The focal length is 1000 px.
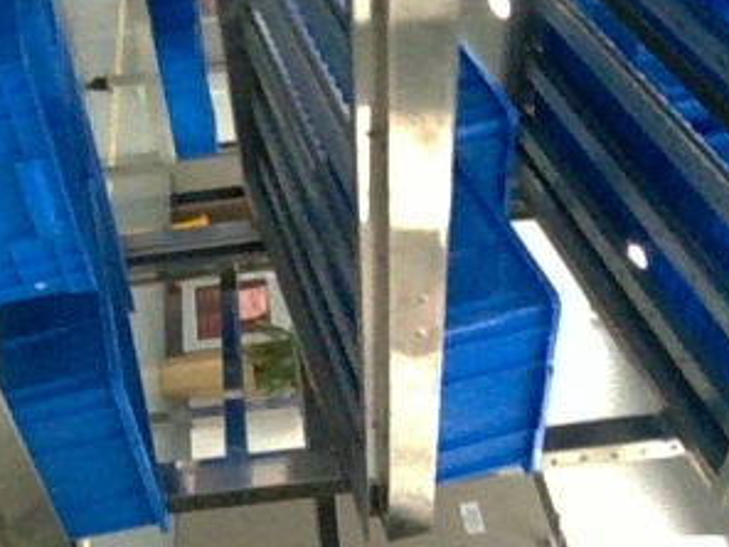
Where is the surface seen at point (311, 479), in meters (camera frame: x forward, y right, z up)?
(1.634, -0.089, -0.345)

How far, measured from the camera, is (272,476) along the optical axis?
163.1 cm

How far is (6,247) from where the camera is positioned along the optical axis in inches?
44.29

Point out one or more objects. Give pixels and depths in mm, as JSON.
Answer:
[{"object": "tray", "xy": [469, 346], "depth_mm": 1312}]

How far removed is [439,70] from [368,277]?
0.277 m

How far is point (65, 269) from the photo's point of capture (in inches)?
45.98

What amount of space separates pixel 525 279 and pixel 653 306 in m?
0.566

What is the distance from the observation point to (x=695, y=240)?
169.7 cm

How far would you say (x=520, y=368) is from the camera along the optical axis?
1365mm

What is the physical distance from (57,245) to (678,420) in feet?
3.533

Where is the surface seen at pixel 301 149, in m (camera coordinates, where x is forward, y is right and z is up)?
(1.619, -0.103, 0.194)

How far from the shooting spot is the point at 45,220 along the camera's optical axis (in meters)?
1.118

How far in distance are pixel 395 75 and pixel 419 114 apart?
57mm

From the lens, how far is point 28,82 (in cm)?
101.7

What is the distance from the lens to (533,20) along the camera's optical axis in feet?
6.947
